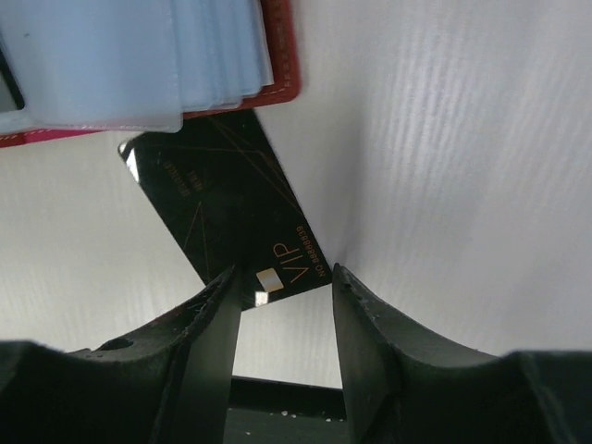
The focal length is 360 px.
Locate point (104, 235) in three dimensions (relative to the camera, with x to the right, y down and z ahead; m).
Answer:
(-0.080, 0.004, 0.151)

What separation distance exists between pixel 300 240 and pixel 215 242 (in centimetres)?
3.5

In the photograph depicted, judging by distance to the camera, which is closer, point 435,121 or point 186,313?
point 186,313

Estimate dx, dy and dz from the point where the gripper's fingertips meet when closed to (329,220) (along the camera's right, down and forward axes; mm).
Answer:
(17, -22, -9)

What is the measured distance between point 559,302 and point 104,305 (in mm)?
201

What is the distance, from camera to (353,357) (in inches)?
3.79

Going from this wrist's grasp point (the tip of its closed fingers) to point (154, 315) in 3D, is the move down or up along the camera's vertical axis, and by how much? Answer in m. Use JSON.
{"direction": "down", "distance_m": 0.022}

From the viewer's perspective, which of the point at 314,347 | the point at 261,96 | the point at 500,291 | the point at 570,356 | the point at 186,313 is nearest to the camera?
the point at 570,356

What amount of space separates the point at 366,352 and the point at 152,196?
0.102 m

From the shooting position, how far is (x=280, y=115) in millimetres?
123

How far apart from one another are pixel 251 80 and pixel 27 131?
0.279 feet

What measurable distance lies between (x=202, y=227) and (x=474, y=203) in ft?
0.343

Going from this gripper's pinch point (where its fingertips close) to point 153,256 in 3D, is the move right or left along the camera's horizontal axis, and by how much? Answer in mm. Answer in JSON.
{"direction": "left", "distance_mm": 57}

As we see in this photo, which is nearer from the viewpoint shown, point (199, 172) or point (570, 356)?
point (570, 356)

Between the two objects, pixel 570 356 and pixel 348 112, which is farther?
pixel 348 112

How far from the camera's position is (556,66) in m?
0.110

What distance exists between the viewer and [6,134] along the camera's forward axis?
0.419 ft

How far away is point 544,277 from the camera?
14.4cm

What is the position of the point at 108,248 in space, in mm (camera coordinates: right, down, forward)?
(-80, 10, 154)

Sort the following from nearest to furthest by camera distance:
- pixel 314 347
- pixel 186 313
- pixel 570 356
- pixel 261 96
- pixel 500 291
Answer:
pixel 570 356, pixel 186 313, pixel 261 96, pixel 500 291, pixel 314 347

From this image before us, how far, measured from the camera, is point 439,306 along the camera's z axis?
0.507 ft

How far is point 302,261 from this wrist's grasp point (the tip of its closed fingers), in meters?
0.008

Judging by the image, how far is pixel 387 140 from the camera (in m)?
0.124

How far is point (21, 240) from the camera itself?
156 mm

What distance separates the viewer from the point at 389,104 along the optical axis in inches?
4.68

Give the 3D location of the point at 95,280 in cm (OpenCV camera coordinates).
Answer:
(-9.0, 2.5, 16.2)

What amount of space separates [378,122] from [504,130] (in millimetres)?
42
